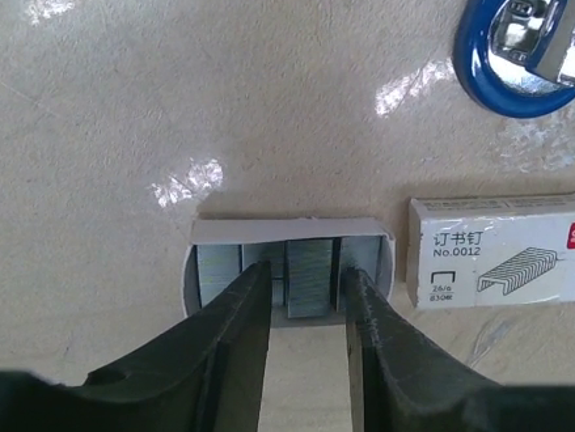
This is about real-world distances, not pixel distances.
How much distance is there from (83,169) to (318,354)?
0.315 ft

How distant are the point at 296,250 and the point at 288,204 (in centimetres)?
1.4

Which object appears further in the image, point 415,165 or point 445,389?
point 415,165

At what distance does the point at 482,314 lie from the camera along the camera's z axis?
16.8cm

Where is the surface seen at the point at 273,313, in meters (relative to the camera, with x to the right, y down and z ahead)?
(-0.004, 0.030, 0.163)

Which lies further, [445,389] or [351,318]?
[351,318]

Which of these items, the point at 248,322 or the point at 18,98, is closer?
the point at 248,322

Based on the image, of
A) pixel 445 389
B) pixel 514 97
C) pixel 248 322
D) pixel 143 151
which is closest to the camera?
pixel 445 389

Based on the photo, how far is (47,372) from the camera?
0.607ft

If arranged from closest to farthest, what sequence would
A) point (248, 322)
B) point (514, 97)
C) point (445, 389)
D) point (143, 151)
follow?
point (445, 389) → point (248, 322) → point (514, 97) → point (143, 151)

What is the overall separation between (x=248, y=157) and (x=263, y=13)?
0.04m

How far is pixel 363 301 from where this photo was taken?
110mm

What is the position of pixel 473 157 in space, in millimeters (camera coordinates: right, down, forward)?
(54, -17, 143)

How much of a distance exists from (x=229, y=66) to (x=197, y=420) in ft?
0.31

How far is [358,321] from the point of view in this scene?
9.9 centimetres

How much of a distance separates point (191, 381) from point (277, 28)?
92 millimetres

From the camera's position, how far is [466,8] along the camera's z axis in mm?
122

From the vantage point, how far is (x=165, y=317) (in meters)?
0.17

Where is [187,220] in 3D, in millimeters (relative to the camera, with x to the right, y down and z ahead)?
(-29, 1, 156)

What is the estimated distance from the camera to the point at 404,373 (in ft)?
0.24

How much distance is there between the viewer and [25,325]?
17.6 centimetres

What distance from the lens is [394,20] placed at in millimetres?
126

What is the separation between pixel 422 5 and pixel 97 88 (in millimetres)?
88
